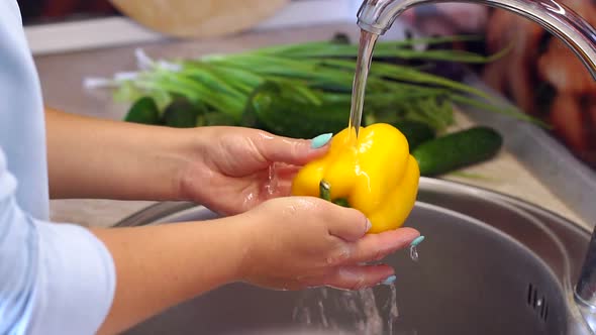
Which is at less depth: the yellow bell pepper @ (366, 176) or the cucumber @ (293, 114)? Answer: the yellow bell pepper
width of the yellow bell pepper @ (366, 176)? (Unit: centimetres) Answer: approximately 8.3 cm
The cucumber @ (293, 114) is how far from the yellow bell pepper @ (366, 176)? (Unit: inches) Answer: approximately 10.6 in
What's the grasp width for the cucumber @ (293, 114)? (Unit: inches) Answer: approximately 1.6 in
